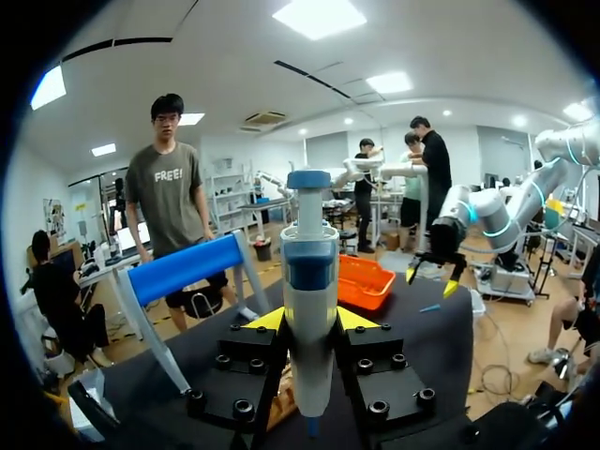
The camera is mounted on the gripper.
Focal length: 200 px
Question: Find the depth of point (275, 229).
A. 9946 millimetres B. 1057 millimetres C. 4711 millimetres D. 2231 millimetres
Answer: C

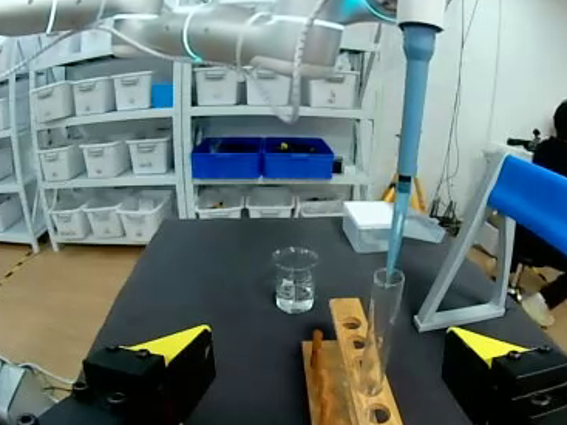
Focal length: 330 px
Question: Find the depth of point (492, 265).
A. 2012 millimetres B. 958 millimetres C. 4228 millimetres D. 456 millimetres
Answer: A

